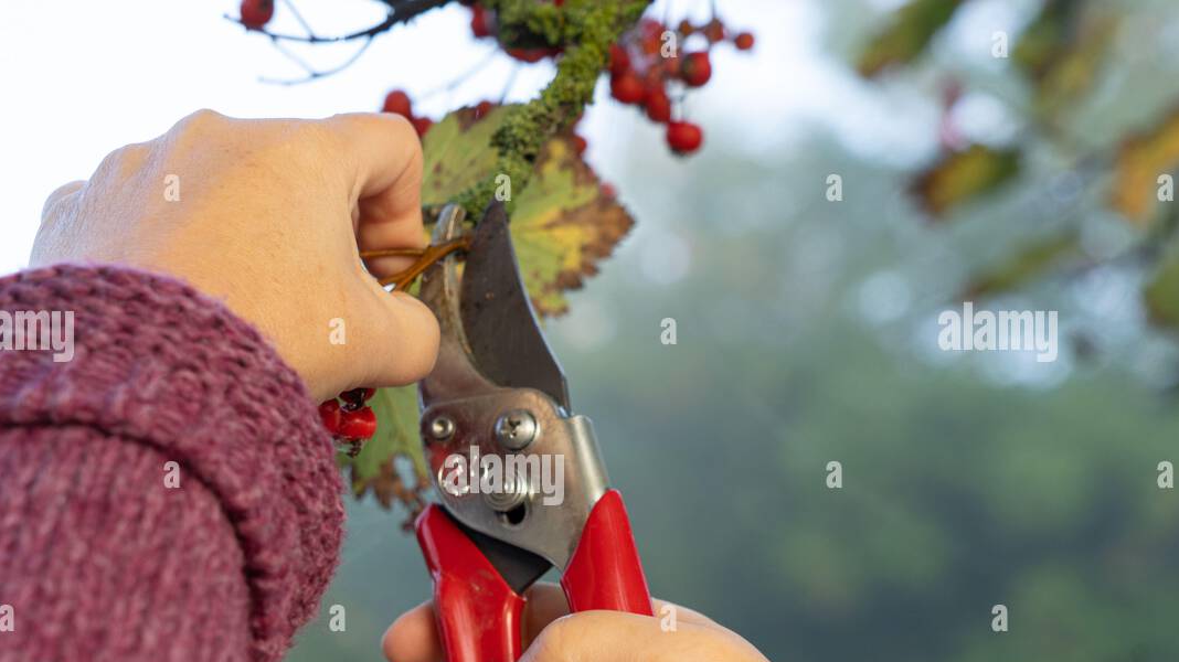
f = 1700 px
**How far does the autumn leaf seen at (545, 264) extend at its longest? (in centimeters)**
11.5 cm

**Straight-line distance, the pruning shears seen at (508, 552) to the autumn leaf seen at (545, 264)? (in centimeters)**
8.6 cm

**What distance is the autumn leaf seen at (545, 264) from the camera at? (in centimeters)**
49.1 cm

